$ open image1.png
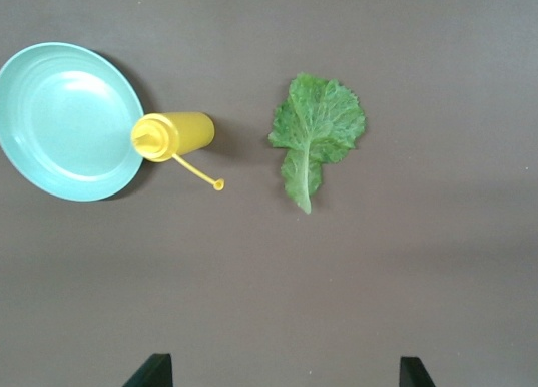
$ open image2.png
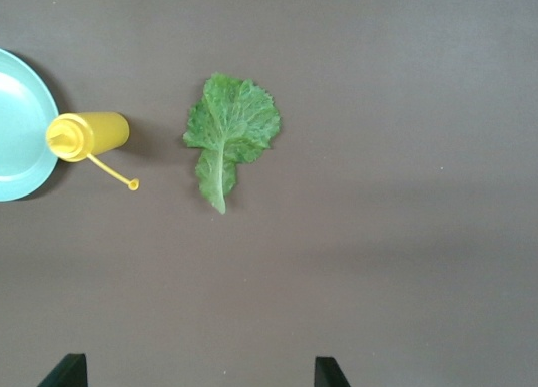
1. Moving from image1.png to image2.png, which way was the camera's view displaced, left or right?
right
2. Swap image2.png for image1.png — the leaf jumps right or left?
right
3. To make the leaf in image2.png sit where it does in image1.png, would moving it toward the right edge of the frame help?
yes
